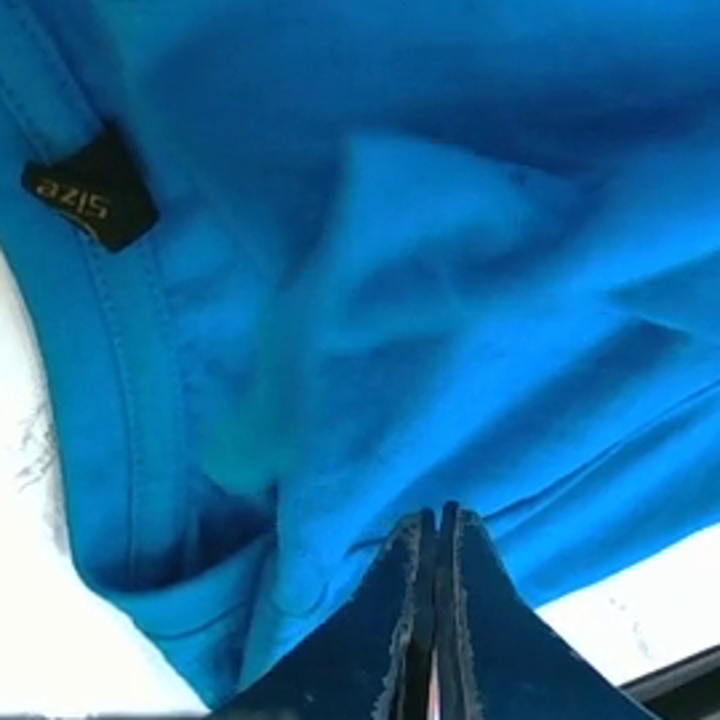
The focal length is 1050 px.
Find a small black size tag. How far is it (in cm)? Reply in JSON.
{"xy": [89, 188], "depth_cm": 15.6}
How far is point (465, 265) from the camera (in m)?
0.18
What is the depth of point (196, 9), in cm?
13.9
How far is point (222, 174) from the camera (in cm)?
16.7
